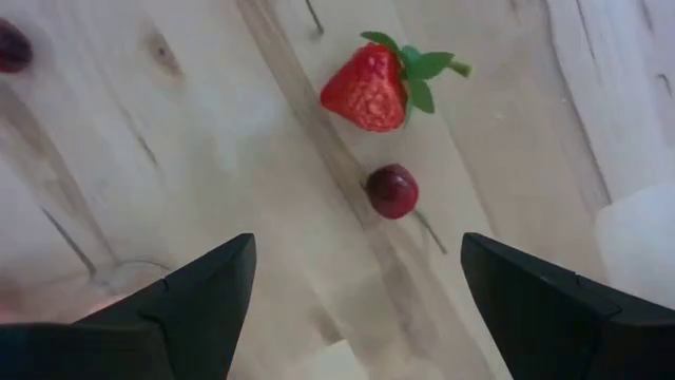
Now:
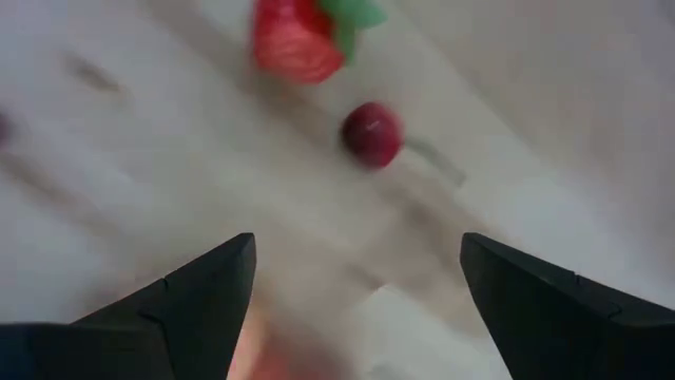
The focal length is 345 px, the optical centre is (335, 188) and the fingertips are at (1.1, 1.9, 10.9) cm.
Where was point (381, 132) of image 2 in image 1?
[406, 189]
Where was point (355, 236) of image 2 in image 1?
[336, 282]
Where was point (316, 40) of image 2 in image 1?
[396, 98]
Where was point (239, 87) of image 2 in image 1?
[294, 113]
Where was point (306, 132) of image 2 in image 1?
[331, 171]
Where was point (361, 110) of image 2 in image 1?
[392, 167]
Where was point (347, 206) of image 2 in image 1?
[338, 250]
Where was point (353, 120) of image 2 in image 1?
[385, 172]
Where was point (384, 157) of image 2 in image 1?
[402, 211]
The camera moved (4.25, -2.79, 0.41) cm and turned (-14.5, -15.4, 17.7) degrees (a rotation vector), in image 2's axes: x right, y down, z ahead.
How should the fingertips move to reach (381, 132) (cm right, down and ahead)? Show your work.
In image 1: (406, 189)
Lens distortion: small
Corrected for the turn = (406, 189) rotated by (14.5, 15.4, -17.7) degrees = (497, 55)
Disparity in x = 497 - 381 = 116 px
Pixels from centre = 497 - 335 = 162 px
Depth = (focal length × move right - pixels from centre × move ahead) / disparity = (345 × 4.25 - 162 × 0.41) / 116 = (1466.25 - 66.42) / 116 = 1399.83 / 116 = 12.1 cm
Right of the camera = (x - centre x) × depth / focal length = (381 - 335) × 12.1 / 345 = 1.6 cm
Down from the camera = (y - centre y) × depth / focal length = (132 - 188) × 12.1 / 345 = -2.0 cm
From the fingertips = (right, down, depth) - fingertips = (1.6, -2.0, 12.1) - (1.1, 1.9, 10.9) = (0.5, -3.9, 1.2) cm
Between the fingers? no
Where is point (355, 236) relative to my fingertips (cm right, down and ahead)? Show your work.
In image 1: (336, 282)
Lens distortion: small
Corrected for the turn = (336, 282) rotated by (14.5, 15.4, -17.7) degrees = (444, 176)
Disparity in x = 444 - 355 = 89 px
Pixels from centre = 444 - 335 = 109 px
Depth = (focal length × move right - pixels from centre × move ahead) / disparity = (345 × 4.25 - 109 × 0.41) / 89 = (1466.25 - 44.69) / 89 = 1421.56 / 89 = 16.0 cm
Right of the camera = (x - centre x) × depth / focal length = (355 - 335) × 16.0 / 345 = 0.9 cm
Down from the camera = (y - centre y) × depth / focal length = (236 - 188) × 16.0 / 345 = 2.2 cm
From the fingertips = (right, down, depth) - fingertips = (0.9, 2.2, 16.0) - (1.1, 1.9, 10.9) = (-0.2, 0.3, 5.1) cm
Between the fingers? no
